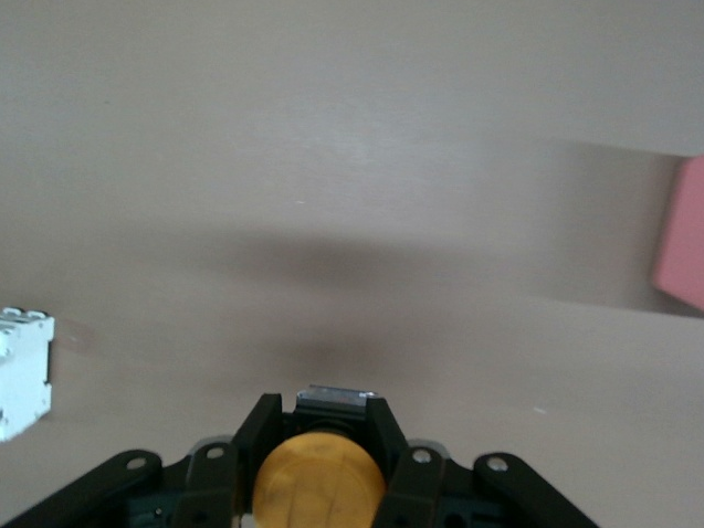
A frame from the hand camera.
| estimated depth of pixel <209, 45> | 282 mm |
| distance from camera to the yellow button at <321, 482> | 119 mm |
| measured depth of pixel <687, 397> | 319 mm |
| pixel <377, 391> z-depth | 317 mm |
| estimated depth of pixel <158, 394> | 317 mm |
| camera-to-pixel <214, 289> distance | 305 mm |
| pixel <526, 409> depth (from camera) | 320 mm |
